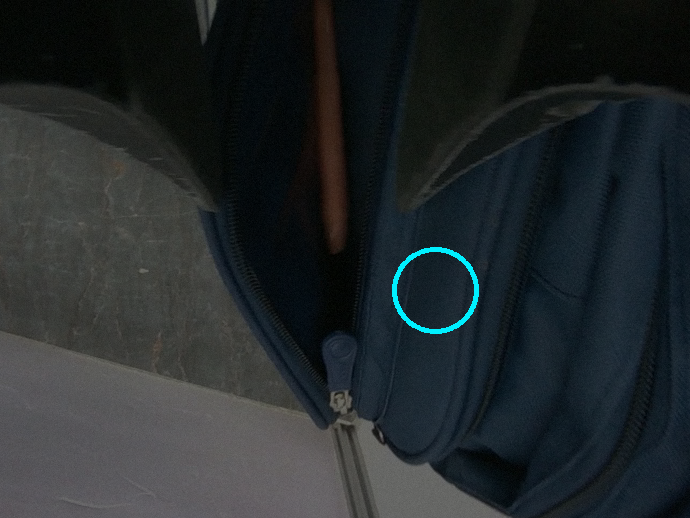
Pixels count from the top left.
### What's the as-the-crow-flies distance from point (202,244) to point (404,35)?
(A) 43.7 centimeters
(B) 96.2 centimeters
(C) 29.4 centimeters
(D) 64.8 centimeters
A

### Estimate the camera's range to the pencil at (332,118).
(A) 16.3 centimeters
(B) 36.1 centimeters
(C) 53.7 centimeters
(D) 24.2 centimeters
A

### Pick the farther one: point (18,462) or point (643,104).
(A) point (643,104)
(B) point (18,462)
B

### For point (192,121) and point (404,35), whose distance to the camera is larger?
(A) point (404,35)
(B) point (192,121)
A

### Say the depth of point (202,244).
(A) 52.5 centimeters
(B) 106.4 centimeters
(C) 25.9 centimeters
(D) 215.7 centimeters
A

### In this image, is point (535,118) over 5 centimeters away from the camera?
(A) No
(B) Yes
B

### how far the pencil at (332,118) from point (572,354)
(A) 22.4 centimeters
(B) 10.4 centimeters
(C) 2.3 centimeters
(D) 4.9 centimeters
B

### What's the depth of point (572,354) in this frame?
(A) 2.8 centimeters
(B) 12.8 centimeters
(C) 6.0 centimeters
B

